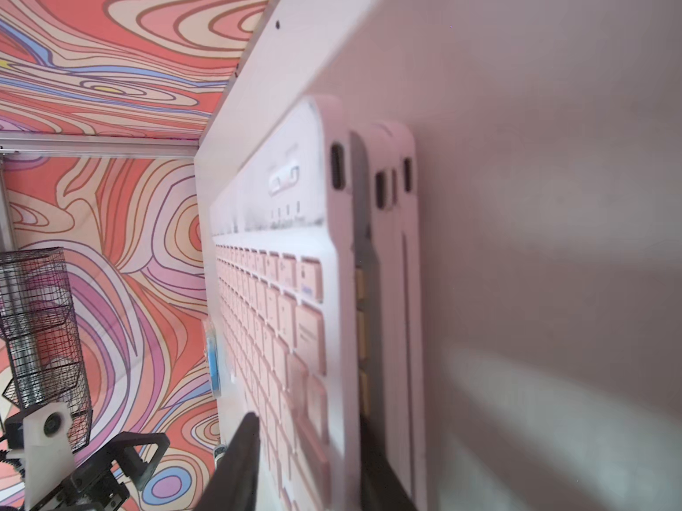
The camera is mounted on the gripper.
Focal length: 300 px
Gripper needs to face the white keyboard at (297, 347). What's the shift across and up/down?
Options: left 0.2 centimetres, down 2.0 centimetres | left 0.2 centimetres, up 2.0 centimetres
Answer: left 0.2 centimetres, up 2.0 centimetres
Could you estimate how far the white keyboard at (297, 347) is from the camera?
Options: 9.8 centimetres | 20.0 centimetres | 4.8 centimetres
Answer: 9.8 centimetres
